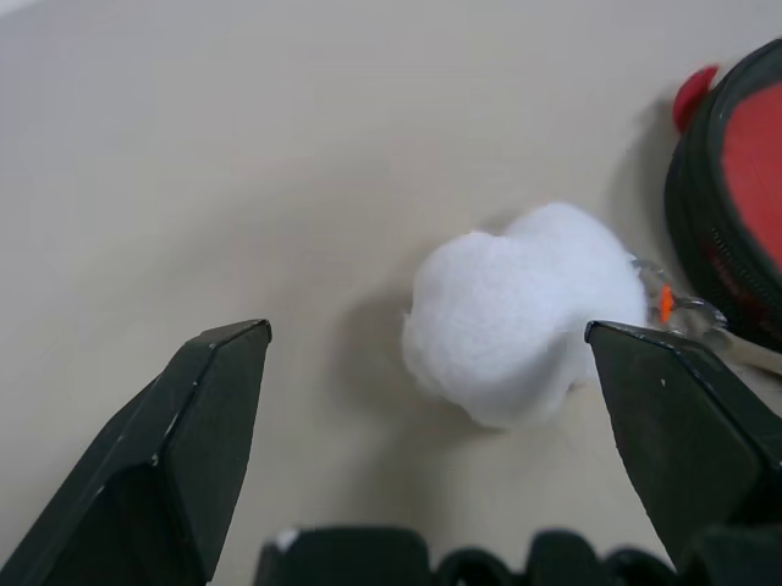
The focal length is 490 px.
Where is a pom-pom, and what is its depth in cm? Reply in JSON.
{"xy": [526, 311], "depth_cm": 10.9}
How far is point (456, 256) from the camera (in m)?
0.118
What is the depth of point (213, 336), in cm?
8.4
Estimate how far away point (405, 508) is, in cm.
12.6
